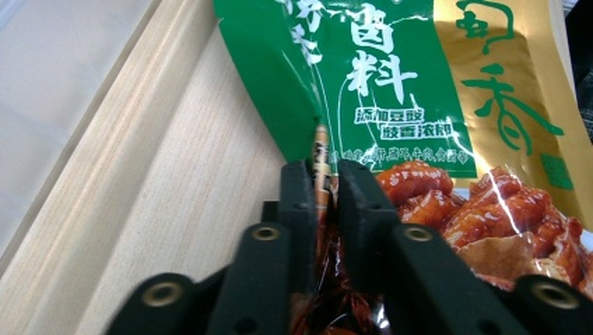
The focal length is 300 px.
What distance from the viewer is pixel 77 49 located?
132 millimetres

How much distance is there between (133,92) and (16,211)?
0.195 ft

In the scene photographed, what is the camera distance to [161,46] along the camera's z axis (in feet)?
0.45

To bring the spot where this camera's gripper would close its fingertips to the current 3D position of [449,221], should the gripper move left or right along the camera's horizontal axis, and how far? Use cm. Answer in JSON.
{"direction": "right", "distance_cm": 3.5}

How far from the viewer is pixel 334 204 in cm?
9.2

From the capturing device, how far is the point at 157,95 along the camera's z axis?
12.8 centimetres

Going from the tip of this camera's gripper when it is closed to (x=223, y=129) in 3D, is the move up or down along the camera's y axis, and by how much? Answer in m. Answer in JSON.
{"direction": "up", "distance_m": 0.022}

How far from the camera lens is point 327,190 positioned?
9.1 centimetres

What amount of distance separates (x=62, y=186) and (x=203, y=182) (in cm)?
5.1

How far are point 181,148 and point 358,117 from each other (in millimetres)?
70

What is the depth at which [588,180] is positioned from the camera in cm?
12.1

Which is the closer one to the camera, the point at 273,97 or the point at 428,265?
the point at 428,265

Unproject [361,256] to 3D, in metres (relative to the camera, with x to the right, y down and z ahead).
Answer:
(0.016, 0.021, 0.073)

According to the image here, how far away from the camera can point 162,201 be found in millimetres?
112

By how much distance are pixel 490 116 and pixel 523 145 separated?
16mm

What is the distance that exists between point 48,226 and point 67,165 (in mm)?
23

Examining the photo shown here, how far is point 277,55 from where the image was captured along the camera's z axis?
10.4 cm

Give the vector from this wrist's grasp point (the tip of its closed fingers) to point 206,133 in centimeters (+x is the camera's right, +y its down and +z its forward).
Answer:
(-4.7, -2.0, 1.1)

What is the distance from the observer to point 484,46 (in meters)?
0.13

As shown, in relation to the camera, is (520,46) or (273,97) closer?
(273,97)

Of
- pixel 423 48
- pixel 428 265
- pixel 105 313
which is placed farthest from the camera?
pixel 423 48

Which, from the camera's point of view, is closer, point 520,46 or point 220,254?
point 220,254

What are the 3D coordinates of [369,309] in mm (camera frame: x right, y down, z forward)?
(19, 36, 77)

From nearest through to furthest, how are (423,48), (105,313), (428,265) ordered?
(428,265) < (105,313) < (423,48)

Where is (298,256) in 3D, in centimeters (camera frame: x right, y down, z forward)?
(0.1, 2.2, 7.4)

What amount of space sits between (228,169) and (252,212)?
0.065 feet

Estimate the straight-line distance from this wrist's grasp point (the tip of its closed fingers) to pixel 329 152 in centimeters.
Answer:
1.6
